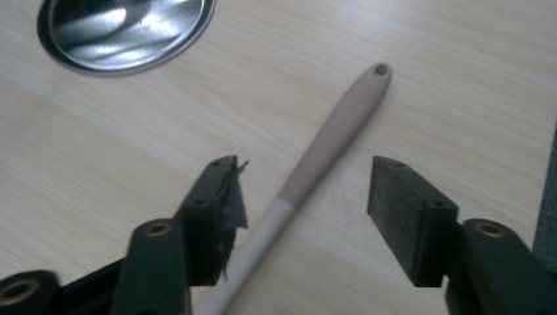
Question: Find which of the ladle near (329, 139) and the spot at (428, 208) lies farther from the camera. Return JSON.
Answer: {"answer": "ladle near (329, 139)"}

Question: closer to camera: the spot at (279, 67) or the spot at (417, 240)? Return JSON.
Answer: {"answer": "spot at (417, 240)"}

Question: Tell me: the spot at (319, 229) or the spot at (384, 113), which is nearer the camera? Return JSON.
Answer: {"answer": "spot at (319, 229)"}

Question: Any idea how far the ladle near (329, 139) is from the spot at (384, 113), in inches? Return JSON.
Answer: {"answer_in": 2.1}

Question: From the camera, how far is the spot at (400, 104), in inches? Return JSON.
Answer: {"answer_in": 8.3}

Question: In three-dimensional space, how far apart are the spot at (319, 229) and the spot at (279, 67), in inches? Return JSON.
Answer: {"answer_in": 5.0}

